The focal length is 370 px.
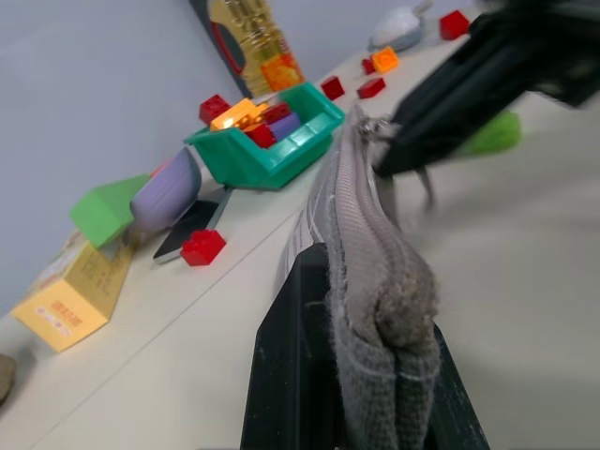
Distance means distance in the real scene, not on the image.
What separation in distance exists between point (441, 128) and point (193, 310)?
232 mm

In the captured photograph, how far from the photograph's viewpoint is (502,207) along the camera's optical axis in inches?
8.11

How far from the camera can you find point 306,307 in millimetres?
65

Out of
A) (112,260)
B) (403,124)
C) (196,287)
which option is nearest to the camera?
(403,124)

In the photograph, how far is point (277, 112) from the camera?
0.432m

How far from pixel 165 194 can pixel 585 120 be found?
38.6cm

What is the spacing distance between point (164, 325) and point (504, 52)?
0.948 feet

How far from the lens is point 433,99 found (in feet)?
0.492

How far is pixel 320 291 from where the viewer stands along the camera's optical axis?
0.224 ft

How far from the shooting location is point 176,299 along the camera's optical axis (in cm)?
32.6

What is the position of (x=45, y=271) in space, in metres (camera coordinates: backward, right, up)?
(-0.383, -0.265, -0.047)

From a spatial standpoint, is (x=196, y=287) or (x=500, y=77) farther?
(x=196, y=287)

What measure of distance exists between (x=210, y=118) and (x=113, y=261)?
205mm

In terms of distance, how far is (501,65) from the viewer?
13.3 centimetres

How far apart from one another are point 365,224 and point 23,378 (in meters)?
0.426

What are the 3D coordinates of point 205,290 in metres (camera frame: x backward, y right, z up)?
(-0.313, -0.079, -0.054)

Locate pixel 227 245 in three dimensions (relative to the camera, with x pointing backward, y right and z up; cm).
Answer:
(-36.4, -7.0, -1.8)

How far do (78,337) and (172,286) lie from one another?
4.19 inches

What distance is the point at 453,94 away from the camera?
0.473 feet

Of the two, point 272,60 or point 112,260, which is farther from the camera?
point 272,60

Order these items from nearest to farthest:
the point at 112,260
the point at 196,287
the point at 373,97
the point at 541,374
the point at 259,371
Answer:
the point at 259,371 < the point at 541,374 < the point at 196,287 < the point at 112,260 < the point at 373,97

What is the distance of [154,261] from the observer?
0.404 m

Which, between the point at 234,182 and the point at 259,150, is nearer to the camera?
the point at 259,150
